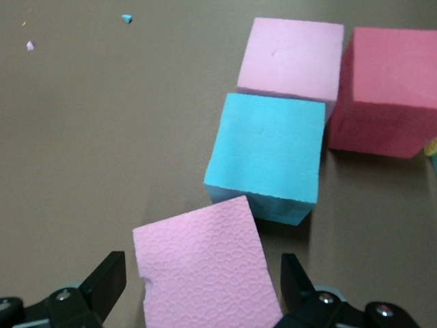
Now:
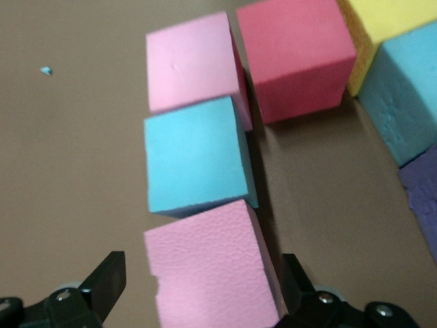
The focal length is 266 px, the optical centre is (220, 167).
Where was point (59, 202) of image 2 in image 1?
[91, 143]
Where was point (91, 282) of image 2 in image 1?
on the gripper
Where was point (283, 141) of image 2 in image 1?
[342, 173]
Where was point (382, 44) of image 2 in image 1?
out of view
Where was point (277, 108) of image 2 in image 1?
[353, 137]
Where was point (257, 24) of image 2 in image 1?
[373, 47]
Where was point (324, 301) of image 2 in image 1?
on the gripper
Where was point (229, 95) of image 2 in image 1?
[325, 101]
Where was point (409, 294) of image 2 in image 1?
out of view
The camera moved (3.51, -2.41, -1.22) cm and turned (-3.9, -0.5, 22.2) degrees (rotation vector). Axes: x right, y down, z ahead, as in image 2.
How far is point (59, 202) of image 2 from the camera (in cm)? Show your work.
Match in image 1: (91, 143)
Lens distortion: small
Corrected for the turn = (91, 143) rotated by (3.9, 0.5, -22.2) degrees = (91, 175)
Parallax in x = 91 − 59 = 32 px
Pixels from centre = 91 − 220 = -129 px
Depth = (focal length × move right − pixels from centre × move ahead) ÷ parallax = (266 × 3.51 − (-129) × (-1.22)) ÷ 32 = (933.66 − 157.38) ÷ 32 = 776.28 ÷ 32 = 24.3 cm
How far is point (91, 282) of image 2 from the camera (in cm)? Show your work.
Match in image 1: it moves with the camera, so can't triangulate
Depth ≈ 11.7 cm
